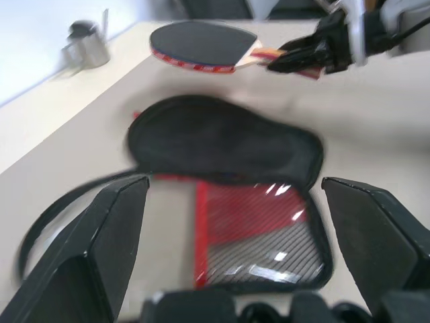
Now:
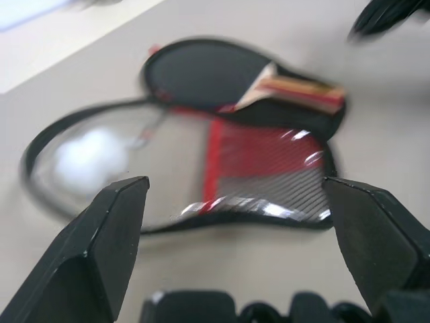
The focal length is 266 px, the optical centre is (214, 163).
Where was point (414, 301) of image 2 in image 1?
on the gripper
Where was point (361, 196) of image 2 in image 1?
on the gripper
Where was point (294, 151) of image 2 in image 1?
[280, 206]
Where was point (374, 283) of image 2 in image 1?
on the gripper
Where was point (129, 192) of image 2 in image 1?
on the gripper
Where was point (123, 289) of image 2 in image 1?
on the gripper
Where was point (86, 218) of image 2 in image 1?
on the gripper
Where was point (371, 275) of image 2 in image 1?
on the gripper
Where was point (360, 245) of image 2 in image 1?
on the gripper
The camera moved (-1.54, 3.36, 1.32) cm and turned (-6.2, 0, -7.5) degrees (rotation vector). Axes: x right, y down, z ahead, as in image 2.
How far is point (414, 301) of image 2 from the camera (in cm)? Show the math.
In image 1: it moves with the camera, so can't triangulate
Estimated depth ~ 5.0 cm
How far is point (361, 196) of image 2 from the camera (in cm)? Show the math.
In image 1: it moves with the camera, so can't triangulate
Estimated depth ~ 7.8 cm
